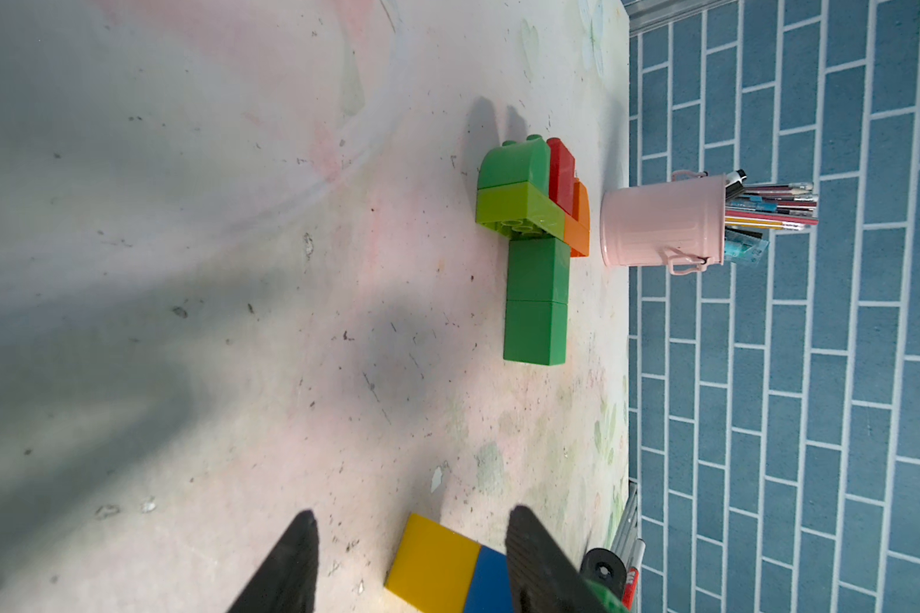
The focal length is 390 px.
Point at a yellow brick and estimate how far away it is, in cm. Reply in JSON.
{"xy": [436, 559], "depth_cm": 17.2}
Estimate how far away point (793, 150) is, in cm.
54.5
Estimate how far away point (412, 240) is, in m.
0.190
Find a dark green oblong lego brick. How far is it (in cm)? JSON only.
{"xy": [517, 162], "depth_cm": 22.8}
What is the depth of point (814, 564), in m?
0.576
